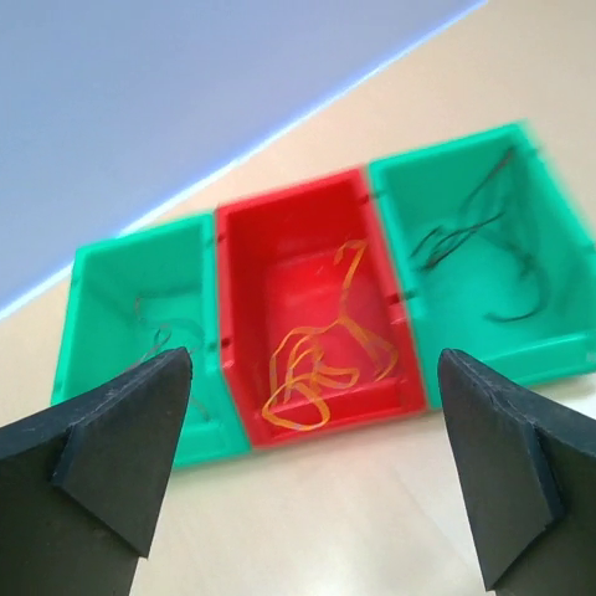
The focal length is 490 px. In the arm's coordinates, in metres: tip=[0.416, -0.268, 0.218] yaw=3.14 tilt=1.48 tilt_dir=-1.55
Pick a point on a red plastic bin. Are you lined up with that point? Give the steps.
Red plastic bin: at (283, 263)
Where the gripper would land if it went straight down: (396, 499)
Gap right in the image ≈ -0.082 m
Gap up in the image ≈ 0.199 m
Image right, in the arm's axes = (cos(yaw), sin(yaw)) = (cos(3.14), sin(3.14)) = (-1.000, 0.002)
Image up, in the arm's axes = (-sin(yaw), cos(yaw)) = (-0.002, -1.000)
Move = gap right * image right + gap up * image up = -0.082 * (-1.000, 0.002) + 0.199 * (-0.002, -1.000) = (0.082, -0.199) m
Goal = tip + move = (0.416, -0.268) + (0.082, -0.199) = (0.498, -0.467) m
Length of the move = sqrt(0.082^2 + (-0.199)^2) = 0.215 m
Lined up (within 0.02 m)? 0.215 >= 0.02, so no
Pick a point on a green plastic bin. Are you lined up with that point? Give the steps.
Green plastic bin: at (484, 189)
Where the gripper would land if it went straight down: (396, 499)
Gap right in the image ≈ 0.092 m
Gap up in the image ≈ 0.216 m
Image right, in the arm's axes = (cos(yaw), sin(yaw)) = (cos(3.14), sin(3.14)) = (-1.000, 0.002)
Image up, in the arm's axes = (-sin(yaw), cos(yaw)) = (-0.002, -1.000)
Move = gap right * image right + gap up * image up = 0.092 * (-1.000, 0.002) + 0.216 * (-0.002, -1.000) = (-0.092, -0.216) m
Goal = tip + move = (0.416, -0.268) + (-0.092, -0.216) = (0.324, -0.484) m
Length of the move = sqrt((-0.092)^2 + (-0.216)^2) = 0.235 m
Lined up (within 0.02 m)? 0.235 >= 0.02, so no
